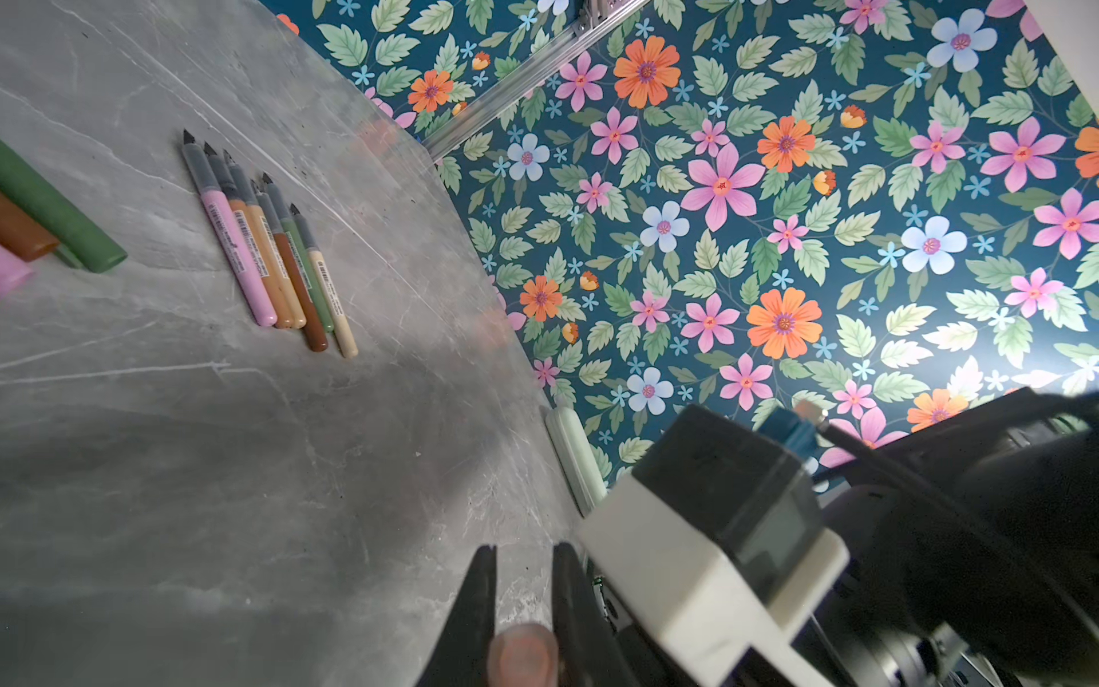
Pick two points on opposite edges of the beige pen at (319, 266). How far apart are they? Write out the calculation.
Real span ≈ 11.5 cm
Endpoints: (299, 210), (352, 357)
Span in pixels = sqrt((352 - 299)^2 + (357 - 210)^2) = 156 px
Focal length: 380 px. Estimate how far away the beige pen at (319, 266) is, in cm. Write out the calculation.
Distance = focal length * real span / span in pixels = 380 * 11.5 / 156 = 28.0 cm
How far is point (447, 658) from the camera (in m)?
0.061
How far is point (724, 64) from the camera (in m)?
0.685
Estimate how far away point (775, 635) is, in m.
0.082
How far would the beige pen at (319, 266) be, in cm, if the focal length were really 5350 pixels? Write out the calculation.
Distance = focal length * real span / span in pixels = 5350 * 11.5 / 156 = 394.4 cm
